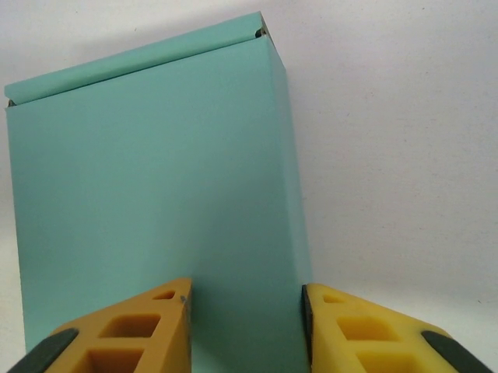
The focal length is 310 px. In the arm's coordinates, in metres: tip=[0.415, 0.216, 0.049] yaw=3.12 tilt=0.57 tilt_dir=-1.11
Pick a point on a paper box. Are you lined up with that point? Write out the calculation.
Paper box: pixel (156, 179)
Where the gripper would land: (253, 301)
Error right in the image ~ -0.030 m
Error up in the image ~ 0.038 m
Image right, in the arm's axes = (cos(yaw), sin(yaw)) = (cos(3.12), sin(3.12)) = (-1.000, 0.022)
Image up, in the arm's axes = (-sin(yaw), cos(yaw)) = (-0.022, -1.000)
Move = error right * image right + error up * image up = -0.030 * (-1.000, 0.022) + 0.038 * (-0.022, -1.000) = (0.029, -0.039) m
New position = tip + move = (0.415, 0.216) + (0.029, -0.039) = (0.444, 0.177) m
Distance to move = sqrt(0.029**2 + (-0.039)**2) = 0.049 m
Lined up (within 0.02 m)? 0.049 >= 0.02, so no
